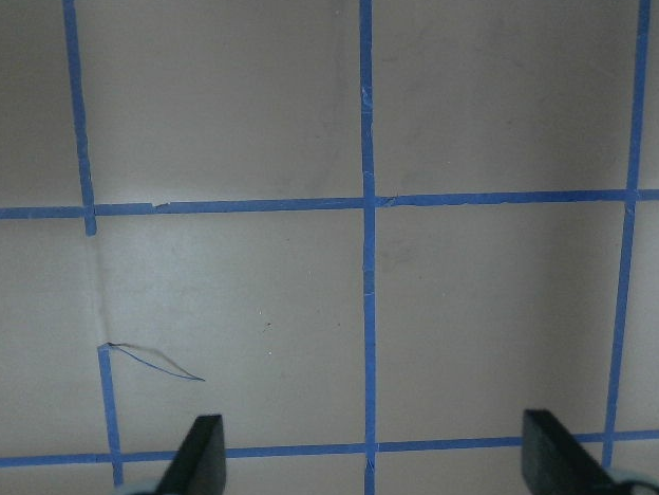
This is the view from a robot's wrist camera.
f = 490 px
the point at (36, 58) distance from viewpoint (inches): 15.8
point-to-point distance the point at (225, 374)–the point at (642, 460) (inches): 16.9
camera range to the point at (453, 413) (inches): 18.8
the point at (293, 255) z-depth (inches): 17.4
